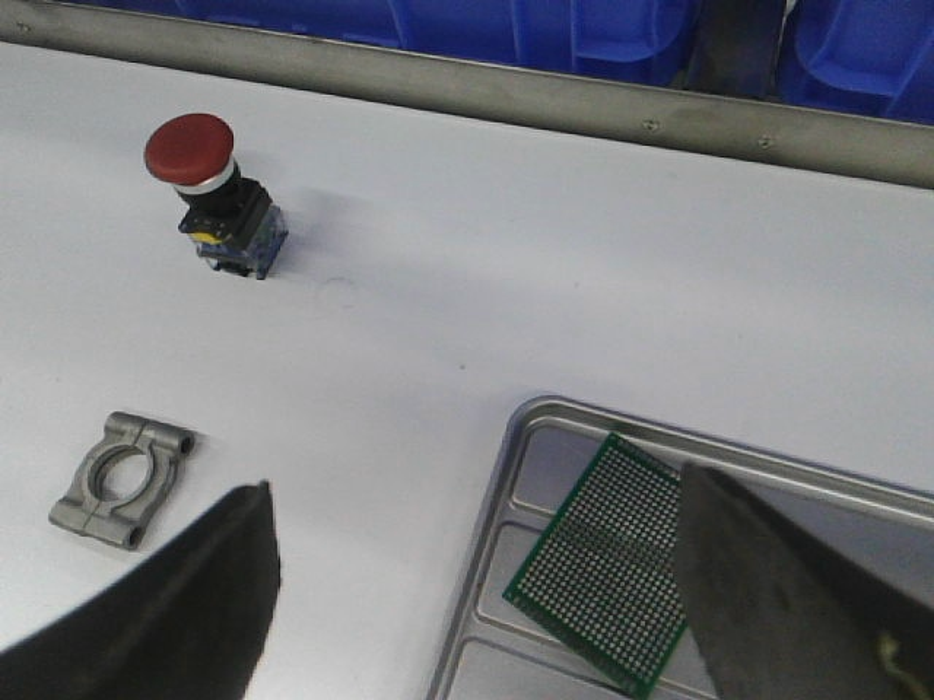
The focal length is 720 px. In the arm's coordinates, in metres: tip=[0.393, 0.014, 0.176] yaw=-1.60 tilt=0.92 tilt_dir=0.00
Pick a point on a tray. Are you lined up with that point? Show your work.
Tray: pixel (498, 655)
Where the gripper would land if it went straight down: (497, 670)
Error right in the image ≈ 0.001 m
Error up in the image ≈ 0.005 m
Image right, in the arm's axes = (cos(yaw), sin(yaw)) = (cos(-1.60), sin(-1.60)) = (-0.029, -1.000)
Image up, in the arm's axes = (-sin(yaw), cos(yaw)) = (1.000, -0.029)
Move = error right · image right + error up · image up = 0.001 · (-0.029, -1.000) + 0.005 · (1.000, -0.029) = (0.005, -0.001) m
New position = tip + move = (0.393, 0.014) + (0.005, -0.001) = (0.398, 0.013) m
Distance to move = √(0.005² + (-0.001)²) = 0.005 m
Lined up (within 0.02 m)? 0.005 < 0.02, so yes
